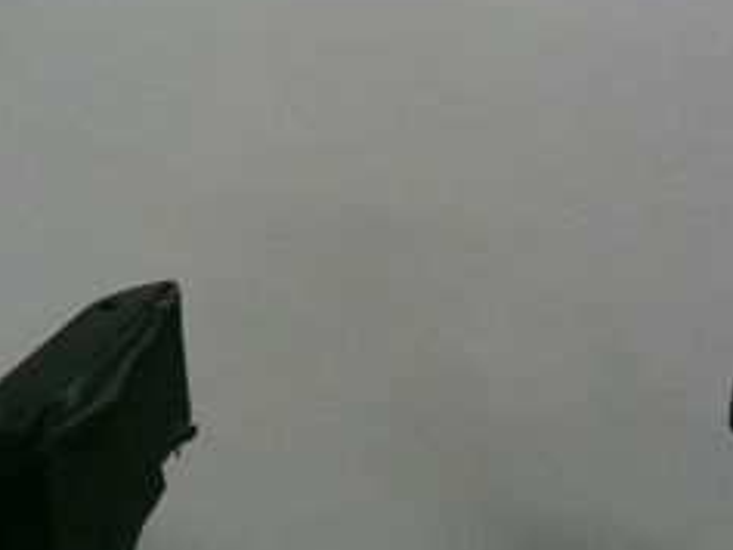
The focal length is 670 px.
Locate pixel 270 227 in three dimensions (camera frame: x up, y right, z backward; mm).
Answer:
(13, -26, -184)

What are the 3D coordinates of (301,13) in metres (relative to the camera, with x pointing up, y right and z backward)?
(0.094, -0.023, -0.243)

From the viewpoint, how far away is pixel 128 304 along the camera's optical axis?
87 millimetres

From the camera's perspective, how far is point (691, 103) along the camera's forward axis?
0.682 ft

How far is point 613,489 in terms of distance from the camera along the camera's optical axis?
0.456 feet

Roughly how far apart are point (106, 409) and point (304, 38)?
188mm

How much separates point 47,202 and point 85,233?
0.059 ft

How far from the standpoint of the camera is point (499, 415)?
0.491 feet

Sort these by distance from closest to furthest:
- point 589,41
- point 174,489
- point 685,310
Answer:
point 174,489
point 685,310
point 589,41

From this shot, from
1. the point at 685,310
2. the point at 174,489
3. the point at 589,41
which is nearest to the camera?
the point at 174,489

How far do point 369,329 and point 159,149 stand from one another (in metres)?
0.089

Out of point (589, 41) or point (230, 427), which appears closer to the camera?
point (230, 427)

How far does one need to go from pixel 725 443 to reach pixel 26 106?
22.0cm

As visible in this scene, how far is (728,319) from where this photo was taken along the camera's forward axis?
0.162 m

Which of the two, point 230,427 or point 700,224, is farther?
point 700,224

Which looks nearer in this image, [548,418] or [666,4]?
[548,418]

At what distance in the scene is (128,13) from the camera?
0.247 metres

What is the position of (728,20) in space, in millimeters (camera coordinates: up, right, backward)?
(92, 130, -234)

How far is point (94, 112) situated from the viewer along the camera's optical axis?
0.214m

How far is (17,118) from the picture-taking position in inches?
8.41

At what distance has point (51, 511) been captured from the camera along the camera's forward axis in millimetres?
65

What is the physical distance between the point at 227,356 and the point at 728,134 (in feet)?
0.528

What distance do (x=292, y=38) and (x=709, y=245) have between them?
0.151 meters
